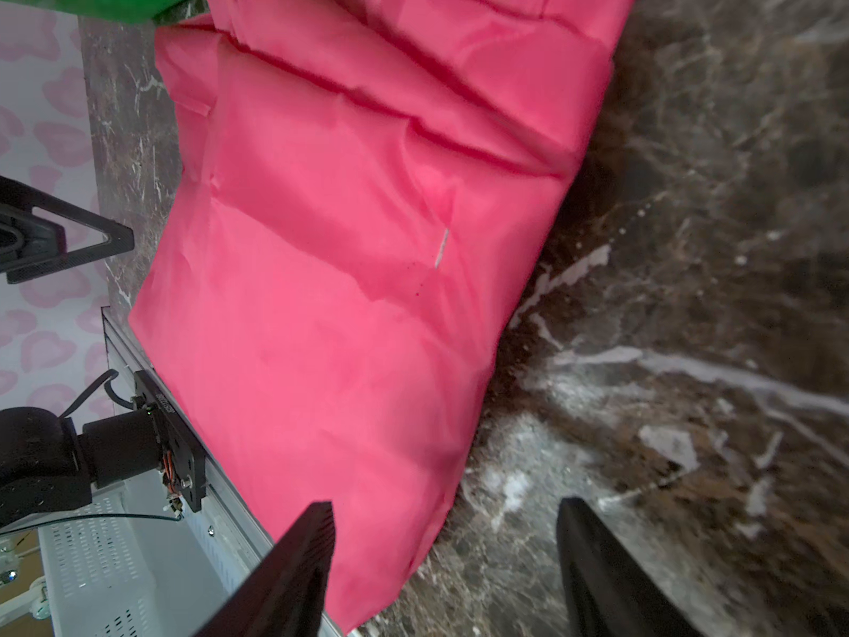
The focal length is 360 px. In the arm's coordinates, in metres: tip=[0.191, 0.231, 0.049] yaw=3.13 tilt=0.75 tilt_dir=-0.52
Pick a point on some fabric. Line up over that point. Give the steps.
Fabric: pixel (387, 129)
Where the gripper would land: (513, 461)
Error right in the image: about -0.022 m
Error up in the image: about 0.098 m
Image right, in the arm's axes = (cos(yaw), sin(yaw)) = (cos(3.13), sin(3.13)) = (-1.000, 0.012)
Image up, in the arm's axes = (-sin(yaw), cos(yaw)) = (-0.012, -1.000)
Move = error right * image right + error up * image up = -0.022 * (-1.000, 0.012) + 0.098 * (-0.012, -1.000) = (0.021, -0.098) m
New position = tip + move = (0.191, 0.231) + (0.021, -0.098) = (0.212, 0.133) m
Length of the move = sqrt(0.021^2 + (-0.098)^2) = 0.100 m
Lined up already (within 0.02 m)? 0.100 >= 0.02, so no
